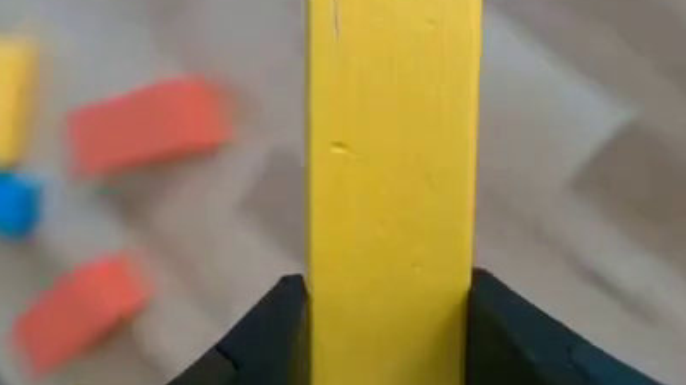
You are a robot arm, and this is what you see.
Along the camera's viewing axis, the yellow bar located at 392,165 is 0.091 meters out.
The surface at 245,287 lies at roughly 0.258 meters from the camera.
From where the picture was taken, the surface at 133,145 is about 0.232 meters away.
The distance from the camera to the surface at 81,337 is 0.254 meters.
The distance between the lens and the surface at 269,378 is 0.068 meters.
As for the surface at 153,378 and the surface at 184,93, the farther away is the surface at 153,378.
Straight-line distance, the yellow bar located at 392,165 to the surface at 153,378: 0.236 meters.
